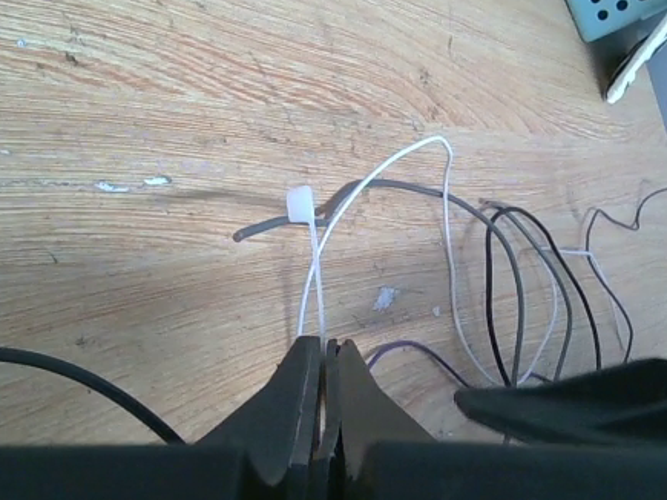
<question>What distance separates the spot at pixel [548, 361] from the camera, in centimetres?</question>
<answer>33.1 cm.</answer>
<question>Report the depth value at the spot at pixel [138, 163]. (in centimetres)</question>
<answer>Maybe 18.1 cm.</answer>
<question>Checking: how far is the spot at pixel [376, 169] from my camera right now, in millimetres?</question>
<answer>Around 265 mm.</answer>
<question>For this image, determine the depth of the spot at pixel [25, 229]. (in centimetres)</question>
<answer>I'd say 15.2 cm.</answer>
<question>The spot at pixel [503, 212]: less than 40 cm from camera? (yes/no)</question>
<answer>yes</answer>
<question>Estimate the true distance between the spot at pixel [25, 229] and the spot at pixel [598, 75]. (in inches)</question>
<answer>About 19.5 in, straight-line.</answer>
